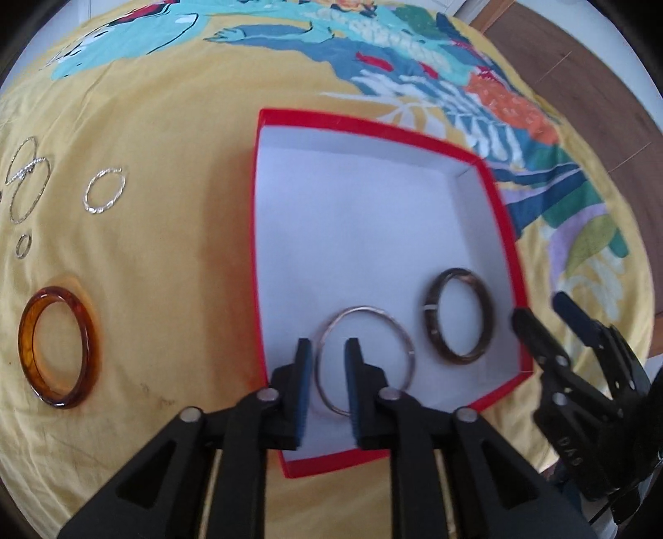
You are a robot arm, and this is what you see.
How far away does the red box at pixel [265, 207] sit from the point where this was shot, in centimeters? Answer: About 15.3 cm.
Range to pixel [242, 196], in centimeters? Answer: Its depth is about 15.1 cm.
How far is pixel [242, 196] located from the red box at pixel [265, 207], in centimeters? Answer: Roughly 1.8 cm.
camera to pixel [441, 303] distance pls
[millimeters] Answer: 177 mm or so.
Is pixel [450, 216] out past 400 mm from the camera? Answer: No.
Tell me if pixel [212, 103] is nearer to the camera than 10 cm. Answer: No.
